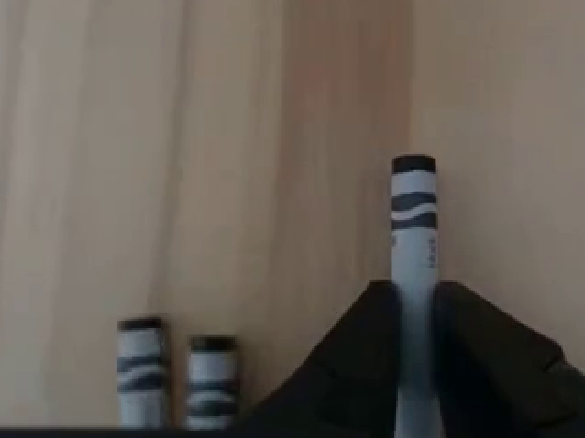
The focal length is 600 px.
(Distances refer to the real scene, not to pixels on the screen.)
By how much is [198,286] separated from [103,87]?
50mm

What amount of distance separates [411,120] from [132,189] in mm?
60

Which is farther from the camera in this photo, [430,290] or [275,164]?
[275,164]

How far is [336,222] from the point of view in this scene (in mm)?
117

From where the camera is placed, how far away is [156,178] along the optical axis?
0.128m

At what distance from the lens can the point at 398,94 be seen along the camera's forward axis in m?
0.119

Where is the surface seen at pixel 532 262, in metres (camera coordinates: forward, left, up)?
(0.107, -0.045, -0.008)

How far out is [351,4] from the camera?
125mm

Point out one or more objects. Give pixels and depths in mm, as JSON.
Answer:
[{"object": "grey crayon", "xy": [413, 231], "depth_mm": 98}]

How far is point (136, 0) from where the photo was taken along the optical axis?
137 millimetres

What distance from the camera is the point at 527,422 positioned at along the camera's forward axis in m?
0.060

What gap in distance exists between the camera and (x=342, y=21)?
0.409 ft

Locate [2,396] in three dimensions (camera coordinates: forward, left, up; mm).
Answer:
(128, 57, -36)

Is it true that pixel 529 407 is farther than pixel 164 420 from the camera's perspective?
No

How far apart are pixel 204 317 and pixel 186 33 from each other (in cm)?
6.1

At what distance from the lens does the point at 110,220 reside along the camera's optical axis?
0.423ft

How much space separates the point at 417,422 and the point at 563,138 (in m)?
0.060
